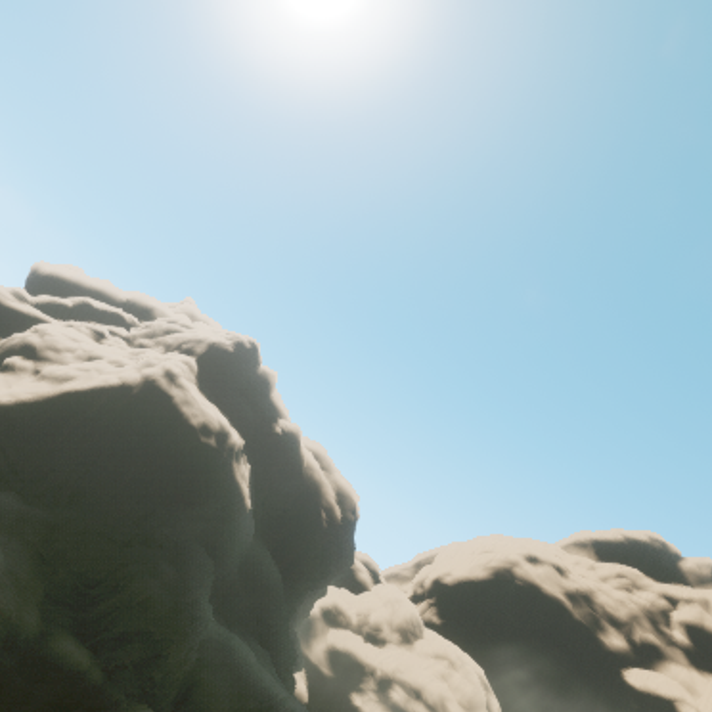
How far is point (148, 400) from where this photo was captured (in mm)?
44007

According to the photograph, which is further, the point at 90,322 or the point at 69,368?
the point at 90,322

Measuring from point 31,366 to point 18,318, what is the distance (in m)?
9.39

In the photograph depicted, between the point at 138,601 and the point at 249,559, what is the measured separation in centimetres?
1785

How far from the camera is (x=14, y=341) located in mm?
45011

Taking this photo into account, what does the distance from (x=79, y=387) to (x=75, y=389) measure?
0.92 ft

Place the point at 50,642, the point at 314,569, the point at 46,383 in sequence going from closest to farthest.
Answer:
the point at 50,642 < the point at 46,383 < the point at 314,569

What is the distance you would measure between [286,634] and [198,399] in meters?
26.4

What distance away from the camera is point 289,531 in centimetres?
6261

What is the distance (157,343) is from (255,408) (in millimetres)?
12502

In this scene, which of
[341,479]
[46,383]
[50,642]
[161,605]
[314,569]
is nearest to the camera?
[50,642]

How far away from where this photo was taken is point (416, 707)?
261 ft

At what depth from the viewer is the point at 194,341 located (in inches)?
2227

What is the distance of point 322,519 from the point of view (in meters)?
65.8

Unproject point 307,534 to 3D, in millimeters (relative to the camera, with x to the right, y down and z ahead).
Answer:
(-5342, 18225, 63344)

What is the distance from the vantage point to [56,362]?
147 ft

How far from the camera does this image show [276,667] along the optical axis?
57032mm

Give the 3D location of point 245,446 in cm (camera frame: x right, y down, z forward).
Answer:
(-1054, 845, 5686)

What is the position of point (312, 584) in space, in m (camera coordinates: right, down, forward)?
(-4.84, 23.63, 64.55)

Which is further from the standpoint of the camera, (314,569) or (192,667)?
(314,569)

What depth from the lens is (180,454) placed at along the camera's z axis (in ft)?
143

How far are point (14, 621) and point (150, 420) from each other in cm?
1629

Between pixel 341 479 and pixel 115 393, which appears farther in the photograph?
pixel 341 479
